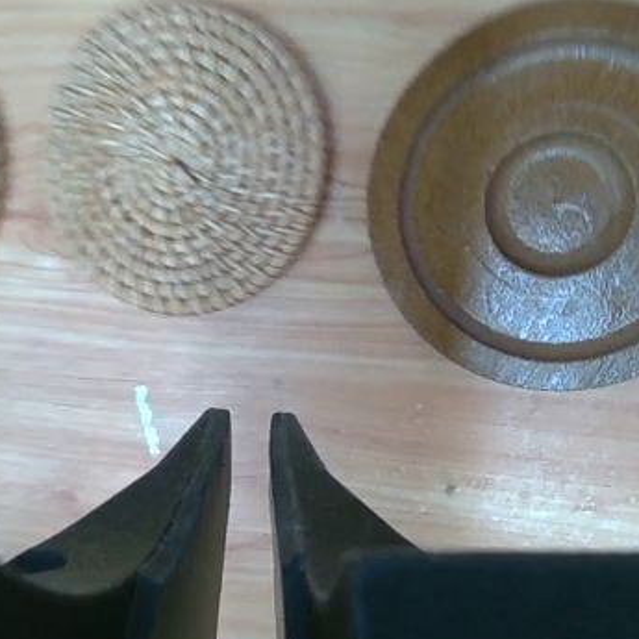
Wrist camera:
<question>Measured side to side, is the woven coaster at column 187, row 128 larger than 6 centimetres? Yes or no?</question>
<answer>yes</answer>
<question>Say the depth of the woven coaster at column 187, row 128. Tell me briefly.</question>
<answer>It's roughly 23.0 centimetres from the lens.</answer>
<question>From where this photo was taken, how far away is the dark coaster at column 575, row 187? Tell me briefly.</question>
<answer>20.4 centimetres from the camera.</answer>
